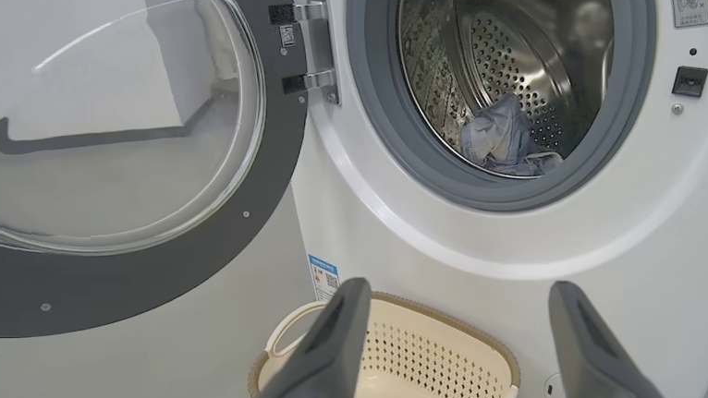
Input: Distance of the clothes at (x=500, y=139) from the lens? (in mm) Roughly is fine.
Output: 560
Input: Which of these two is further from the camera: point (x=448, y=239), point (x=584, y=51)?
Output: point (x=584, y=51)
Input: depth of point (x=677, y=303)
(in mm) Roughly is fine.
Output: 344
Input: Can you tell how far point (x=422, y=335) is from the camera? (in mm) Roughly is fine.
Output: 575
Input: Tell me the distance from the camera to point (x=41, y=74). (in mm) Roughly is fine.
Output: 395
Input: Is it more than 600 millimetres from the camera to point (x=195, y=341)? (yes/no)
Output: Yes
Input: Work out how far point (x=224, y=138) is from the camera's viewpoint. (in mm) Roughly is fine.
Output: 495
Input: Give an estimate of the distance between point (x=448, y=239) and the clothes at (x=500, y=139). (in mm) Roughly is fine.
Output: 150
